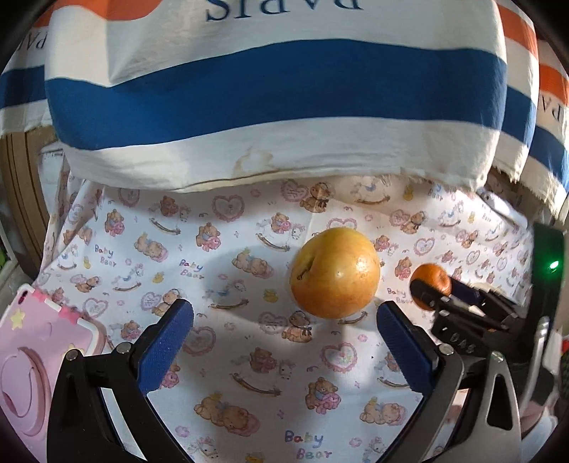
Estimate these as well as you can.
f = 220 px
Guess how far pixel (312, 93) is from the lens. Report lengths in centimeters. 12.7
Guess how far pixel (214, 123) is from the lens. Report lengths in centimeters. 13.6
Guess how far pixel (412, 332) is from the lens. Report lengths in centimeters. 7.4
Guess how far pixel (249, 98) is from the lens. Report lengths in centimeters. 12.9
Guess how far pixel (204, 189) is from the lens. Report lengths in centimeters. 15.0
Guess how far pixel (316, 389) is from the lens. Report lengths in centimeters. 14.7
